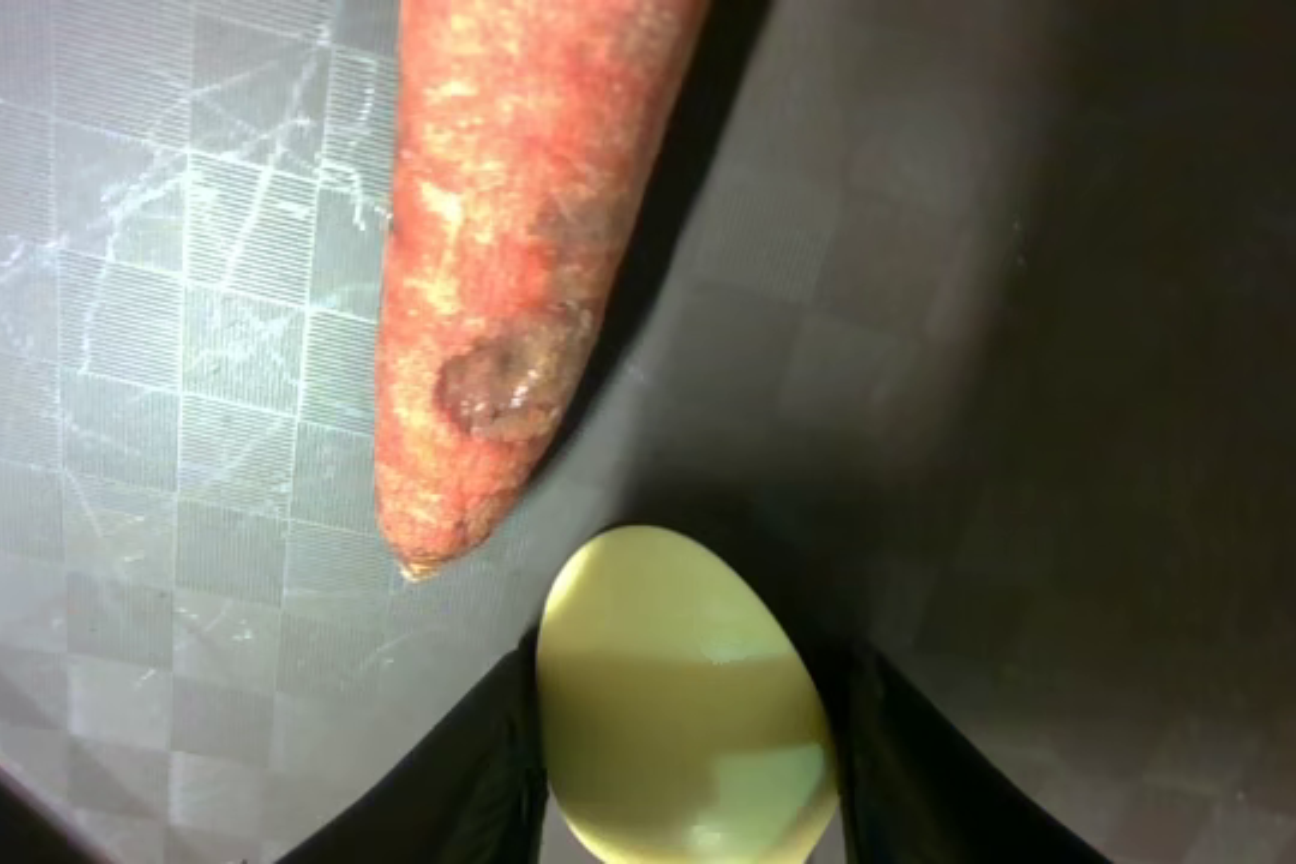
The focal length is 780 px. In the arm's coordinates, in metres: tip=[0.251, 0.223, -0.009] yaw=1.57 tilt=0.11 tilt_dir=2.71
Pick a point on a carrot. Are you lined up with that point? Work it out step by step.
Carrot: at (541, 80)
Spot straight below the gripper: (672, 714)
Offset right in the image ≈ -0.010 m
Offset up in the image ≈ 0.069 m
Image right, in the arm's axes = (cos(yaw), sin(yaw)) = (cos(1.57), sin(1.57)) = (0.001, 1.000)
Image up, in the arm's axes = (-sin(yaw), cos(yaw)) = (-1.000, 0.001)
Move = offset right × image right + offset up × image up = -0.010 × (0.001, 1.000) + 0.069 × (-1.000, 0.001) = (-0.069, -0.010) m
Target = tip + move = (0.251, 0.223) + (-0.069, -0.010) = (0.182, 0.213) m
Distance to move = √((-0.069)² + (-0.010)²) = 0.070 m
Lined up (within 0.02 m)? 0.070 ≥ 0.02, so no
